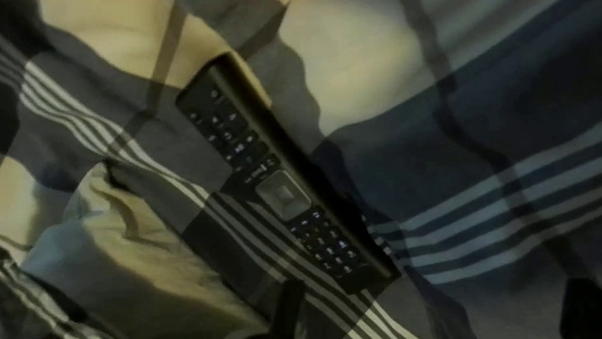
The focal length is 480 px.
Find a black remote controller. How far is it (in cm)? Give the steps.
Position in the image: (277, 179)
Endpoints: (192, 80), (363, 288)
Apparent size = sqrt((363 - 192)**2 + (288 - 80)**2) = 269 px
True size ~ 18.8 cm
Depth = focal length * true size / apparent size = 480 * 18.8 / 269 = 33.5 cm
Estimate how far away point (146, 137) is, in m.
0.356
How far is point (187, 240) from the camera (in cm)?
39.1
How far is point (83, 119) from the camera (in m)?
0.356
